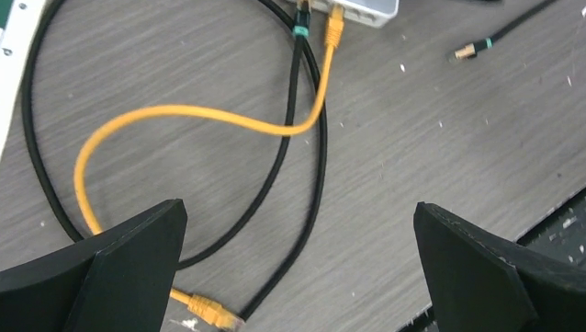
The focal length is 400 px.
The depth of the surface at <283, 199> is 322 millimeters.
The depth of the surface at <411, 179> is 346 millimeters.
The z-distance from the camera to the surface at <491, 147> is 366 millimeters.
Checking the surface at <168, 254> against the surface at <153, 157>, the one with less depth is the surface at <168, 254>.
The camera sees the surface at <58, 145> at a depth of 293 millimeters.
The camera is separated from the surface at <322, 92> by 314 millimeters.
